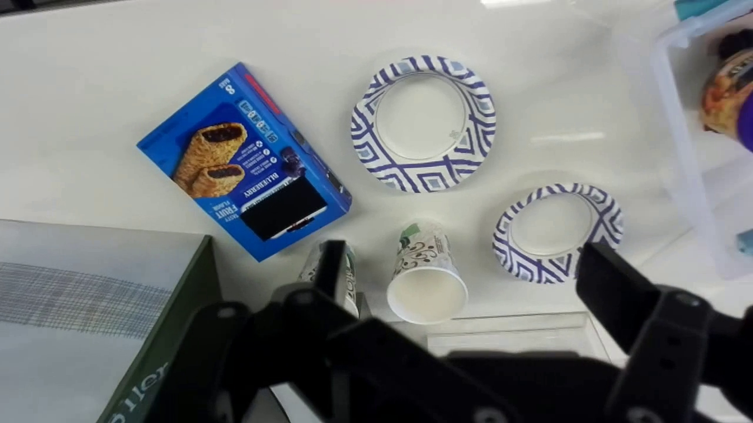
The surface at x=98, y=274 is 8.3 centimeters above the table.
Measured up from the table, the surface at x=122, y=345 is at 17.6 centimeters.
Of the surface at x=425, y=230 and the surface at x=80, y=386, the surface at x=425, y=230 is lower.
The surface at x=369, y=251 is 0.0 centimeters above the table.
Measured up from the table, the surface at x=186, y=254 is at 3.8 centimeters.
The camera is 45.5 centimeters above the table.
